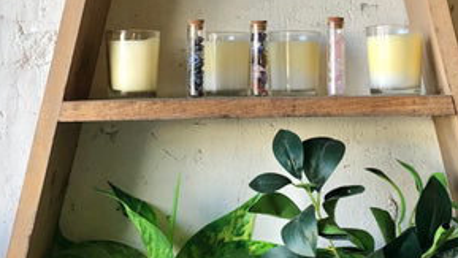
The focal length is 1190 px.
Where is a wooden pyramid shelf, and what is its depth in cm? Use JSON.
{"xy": [80, 43], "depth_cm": 112.2}
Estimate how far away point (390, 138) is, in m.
1.230
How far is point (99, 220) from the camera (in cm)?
121.5
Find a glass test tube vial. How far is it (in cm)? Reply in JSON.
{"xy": [336, 56], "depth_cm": 116.7}
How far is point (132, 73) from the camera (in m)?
1.136
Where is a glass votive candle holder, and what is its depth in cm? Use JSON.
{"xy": [393, 59], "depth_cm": 113.1}
